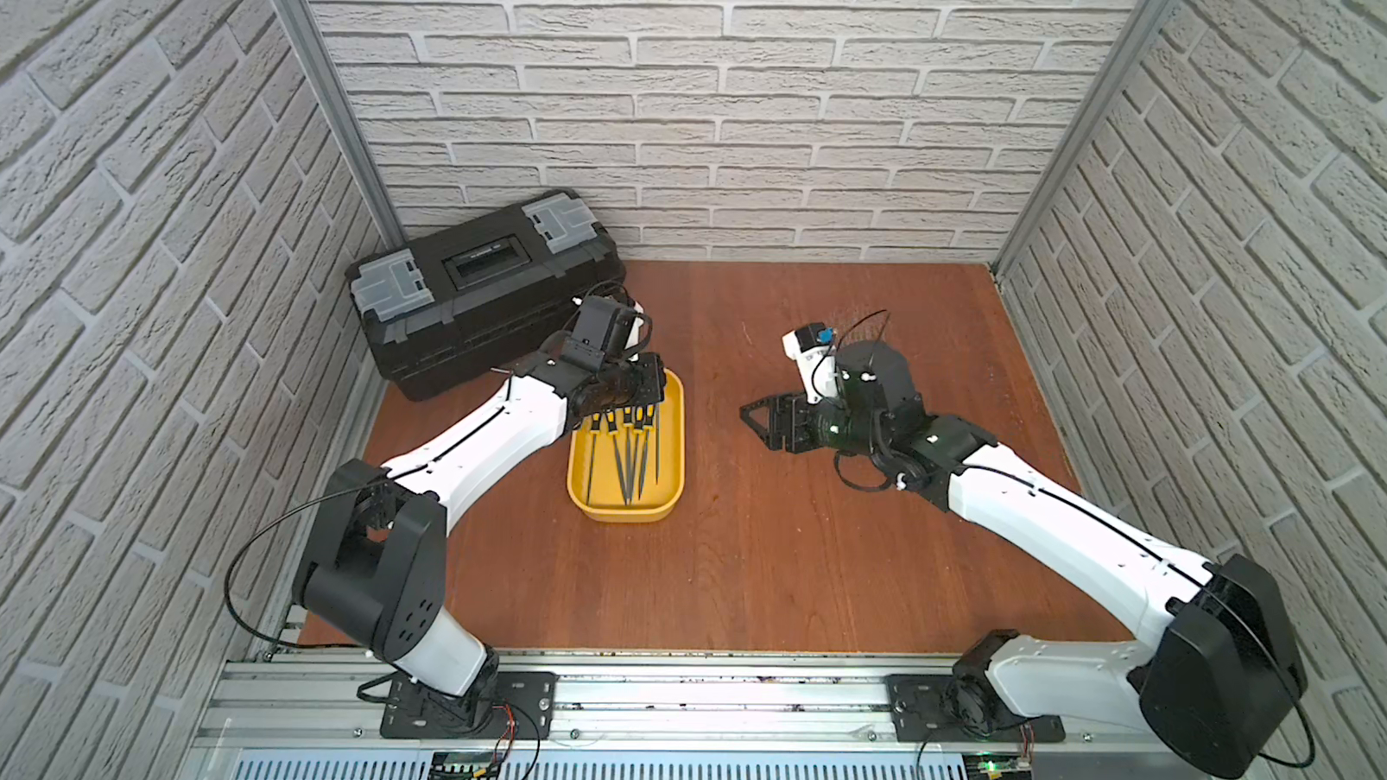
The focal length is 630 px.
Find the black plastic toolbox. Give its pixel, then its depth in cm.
(434, 308), 93.3 cm
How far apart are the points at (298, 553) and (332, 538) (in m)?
0.585
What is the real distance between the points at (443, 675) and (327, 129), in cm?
83.3
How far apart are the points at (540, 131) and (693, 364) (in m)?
0.471
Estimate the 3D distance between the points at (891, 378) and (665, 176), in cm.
64.3
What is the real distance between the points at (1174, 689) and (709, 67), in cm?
88.9
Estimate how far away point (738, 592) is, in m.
0.846
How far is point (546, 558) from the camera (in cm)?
87.9
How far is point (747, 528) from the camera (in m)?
0.899
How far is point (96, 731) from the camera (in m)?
0.604
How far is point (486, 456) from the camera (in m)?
0.521
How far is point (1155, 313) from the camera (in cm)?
87.5
